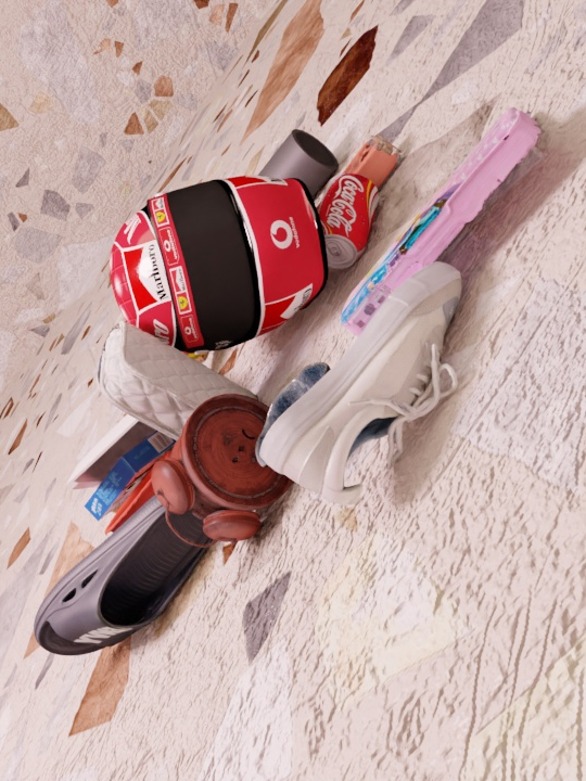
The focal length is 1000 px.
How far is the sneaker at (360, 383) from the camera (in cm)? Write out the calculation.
Edges: (460, 273), (272, 470)
Real span across the view ≈ 22.3 cm
Span in pixels = √((460 − 272)² + (470 − 273)²) = 272 px
Distance = focal length × real span ÷ span in pixels = 1000 × 22.3 ÷ 272 = 82.0 cm
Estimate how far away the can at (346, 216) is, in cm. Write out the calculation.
Edges: (351, 174), (334, 270)
Real span across the view ≈ 11.2 cm
Span in pixels = √((351 − 334)² + (270 − 174)²) = 97 px
Distance = focal length × real span ÷ span in pixels = 1000 × 11.2 ÷ 97 = 115.5 cm
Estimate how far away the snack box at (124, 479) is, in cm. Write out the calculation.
Edges: (162, 434), (89, 513)
Real span across the view ≈ 14.3 cm
Span in pixels = √((162 − 89)² + (513 − 434)²) = 108 px
Distance = focal length × real span ÷ span in pixels = 1000 × 14.3 ÷ 108 = 132.4 cm
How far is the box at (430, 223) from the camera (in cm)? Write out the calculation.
Edges: (531, 116), (349, 330)
Real span across the view ≈ 25.6 cm
Span in pixels = √((531 − 349)² + (330 − 116)²) = 281 px
Distance = focal length × real span ÷ span in pixels = 1000 × 25.6 ÷ 281 = 91.1 cm
